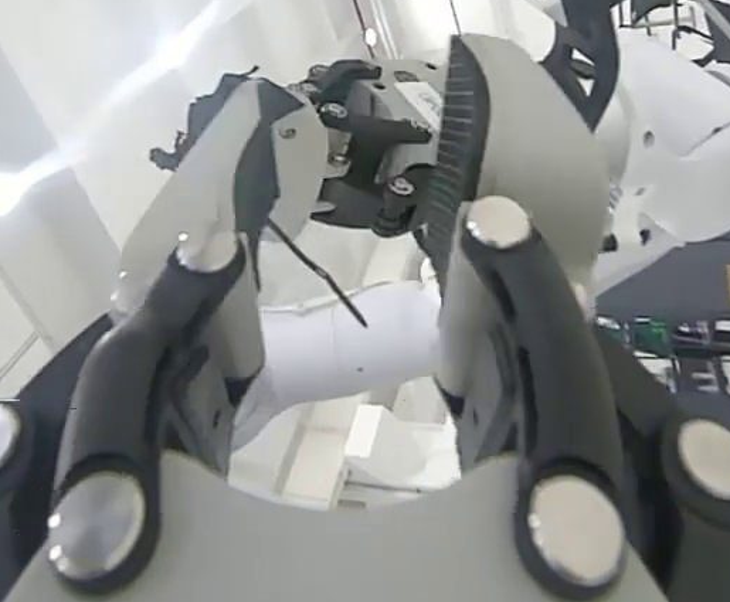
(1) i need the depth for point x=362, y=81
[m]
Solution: Approximately 0.246m.
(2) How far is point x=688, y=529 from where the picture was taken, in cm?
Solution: Approximately 7.3cm.
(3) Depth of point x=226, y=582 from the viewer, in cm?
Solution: Approximately 6.6cm.
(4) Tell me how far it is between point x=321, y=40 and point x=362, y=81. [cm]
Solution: Approximately 740.9cm.
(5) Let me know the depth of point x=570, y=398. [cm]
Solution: Approximately 7.6cm.
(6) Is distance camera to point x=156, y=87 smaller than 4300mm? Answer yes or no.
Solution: No.
